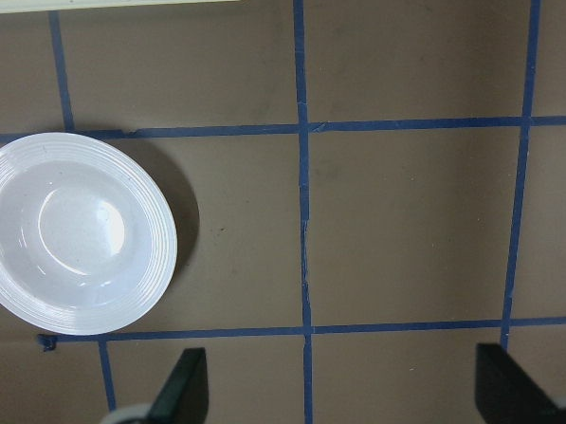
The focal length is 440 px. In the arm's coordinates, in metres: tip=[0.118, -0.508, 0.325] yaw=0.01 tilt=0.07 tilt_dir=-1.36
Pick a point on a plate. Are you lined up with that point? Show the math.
Plate: at (89, 236)
Going straight down, the gripper lands at: (312, 194)
Offset right in the picture ≈ -0.245 m
Offset up in the picture ≈ -0.040 m
Picture right, in the arm's axes = (cos(yaw), sin(yaw)) = (cos(0.01), sin(0.01)) = (1.000, 0.010)
Picture up, in the arm's axes = (-sin(yaw), cos(yaw)) = (-0.010, 1.000)
Move = offset right · picture right + offset up · picture up = -0.245 · (1.000, 0.010) + (-0.040) · (-0.010, 1.000) = (-0.245, -0.042) m
Goal = tip + move = (0.118, -0.508) + (-0.245, -0.042) = (-0.127, -0.550) m
Distance to move = √((-0.245)² + (-0.042)²) = 0.249 m
Lined up (within 0.02 m)? 0.249 ≥ 0.02, so no
